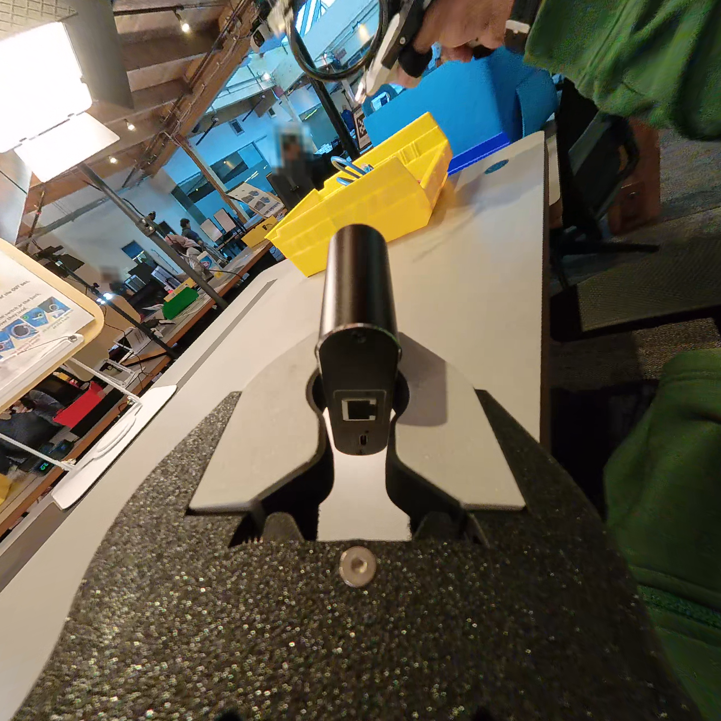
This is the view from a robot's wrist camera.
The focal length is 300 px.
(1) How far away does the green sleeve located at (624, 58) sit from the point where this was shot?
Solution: 26.7 cm.
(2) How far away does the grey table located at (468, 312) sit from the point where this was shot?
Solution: 25.8 cm.
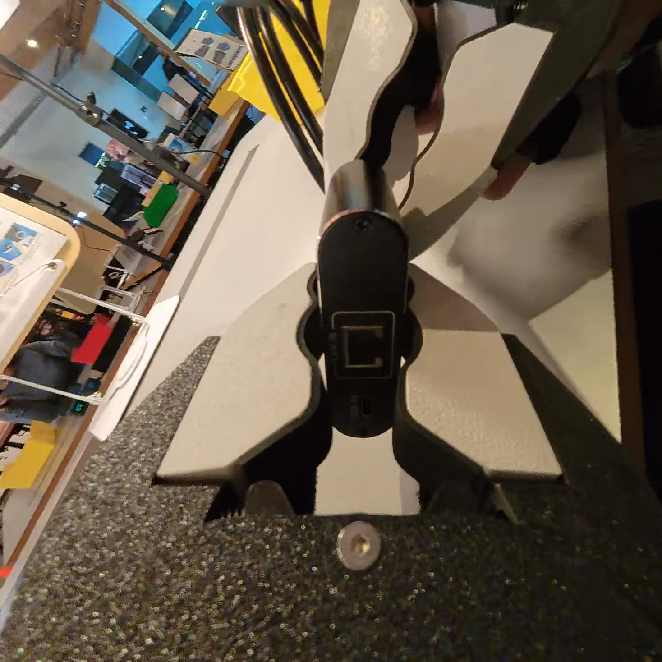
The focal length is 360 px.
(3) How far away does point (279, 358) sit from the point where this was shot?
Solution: 8.8 cm.
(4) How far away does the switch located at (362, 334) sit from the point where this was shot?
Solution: 9.6 cm.
